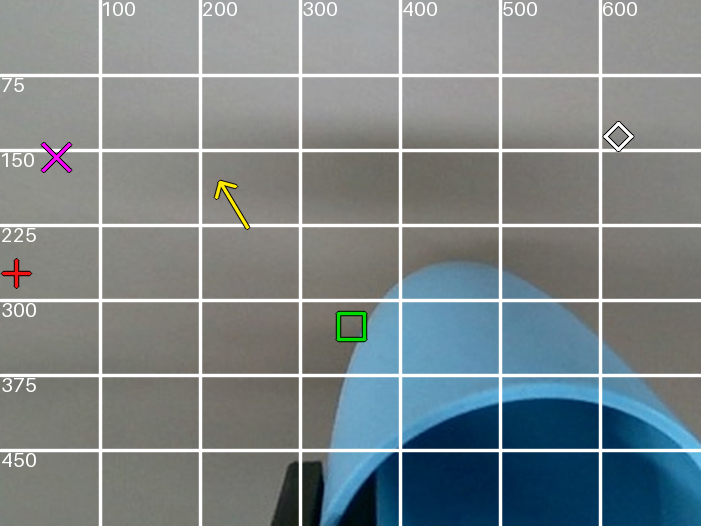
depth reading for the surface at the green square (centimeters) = 33.9
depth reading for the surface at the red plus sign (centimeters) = 33.6
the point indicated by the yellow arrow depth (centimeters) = 32.0
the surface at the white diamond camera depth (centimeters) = 30.9
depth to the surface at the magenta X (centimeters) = 31.9
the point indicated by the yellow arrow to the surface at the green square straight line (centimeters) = 8.8
